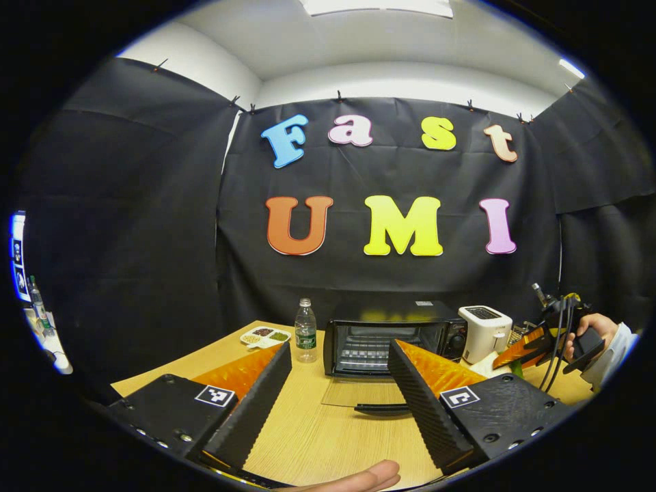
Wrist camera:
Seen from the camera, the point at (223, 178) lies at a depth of 0.917 meters.
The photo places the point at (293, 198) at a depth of 0.926 meters.
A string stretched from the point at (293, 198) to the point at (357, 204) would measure 0.280 meters.
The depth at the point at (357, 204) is 0.889 meters.
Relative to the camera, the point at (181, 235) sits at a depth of 0.724 meters.
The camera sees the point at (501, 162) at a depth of 0.756 meters.
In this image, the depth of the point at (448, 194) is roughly 0.824 meters.
